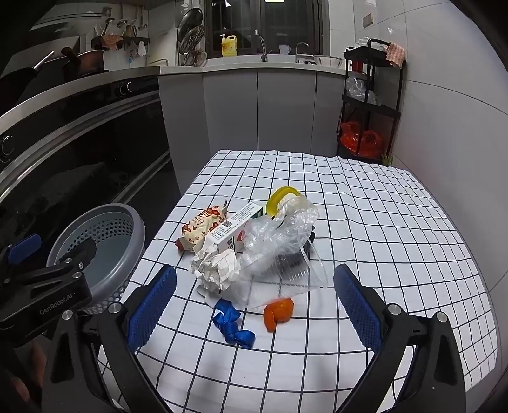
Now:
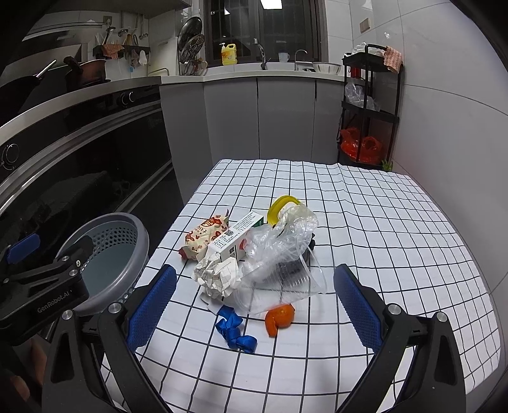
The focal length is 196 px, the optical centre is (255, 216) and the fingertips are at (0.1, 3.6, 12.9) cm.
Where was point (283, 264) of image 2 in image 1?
[283, 257]
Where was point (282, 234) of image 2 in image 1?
[281, 225]
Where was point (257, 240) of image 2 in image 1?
[256, 232]
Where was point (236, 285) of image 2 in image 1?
[234, 278]
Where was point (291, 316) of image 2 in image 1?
[291, 310]
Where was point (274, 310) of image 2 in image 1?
[273, 304]
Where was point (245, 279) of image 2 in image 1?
[243, 271]
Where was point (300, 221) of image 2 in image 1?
[301, 212]
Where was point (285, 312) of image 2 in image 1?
[285, 306]
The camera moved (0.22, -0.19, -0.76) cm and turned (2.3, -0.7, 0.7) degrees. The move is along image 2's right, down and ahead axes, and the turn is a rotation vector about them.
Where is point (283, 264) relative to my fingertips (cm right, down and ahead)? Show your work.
In image 1: (283, 257)
Lens distortion: small
Corrected for the turn = (283, 257) rotated by (-2.3, 0.7, -0.7) degrees = (286, 265)
Disparity in x = 286 - 283 = 3 px, too small to triangulate
Depth: about 24.9 cm
Right of the camera: about 3.8 cm
Down from the camera: about 6.3 cm
Offset = (right, down, depth) - fingertips = (3.8, 6.3, 24.9) - (0.1, 3.6, 12.9) = (3.7, 2.7, 12.0) cm
Between the fingers? no
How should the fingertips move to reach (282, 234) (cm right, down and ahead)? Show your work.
In image 1: (281, 225)
Lens distortion: small
Corrected for the turn = (281, 225) rotated by (-2.3, 0.7, -0.7) degrees = (284, 233)
Disparity in x = 284 - 282 = 2 px, too small to triangulate
Depth: about 26.8 cm
Right of the camera = (x - centre x) * depth / focal length = (282 - 255) * 26.8 / 196 = 3.7 cm
Down from the camera = (y - centre y) * depth / focal length = (234 - 216) * 26.8 / 196 = 2.5 cm
Offset = (right, down, depth) - fingertips = (3.7, 2.5, 26.8) - (0.1, 3.6, 12.9) = (3.6, -1.1, 13.9) cm
Between the fingers? no
